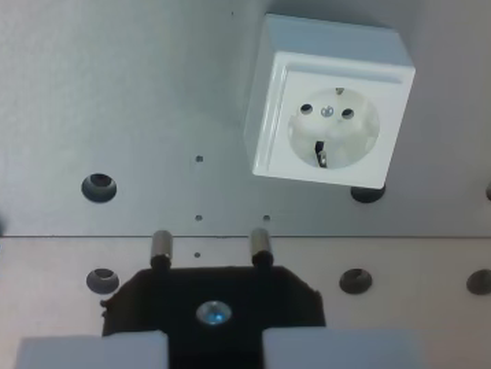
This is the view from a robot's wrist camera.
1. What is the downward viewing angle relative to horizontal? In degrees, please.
~58°
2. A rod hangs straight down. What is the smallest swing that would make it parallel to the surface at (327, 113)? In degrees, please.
~88°
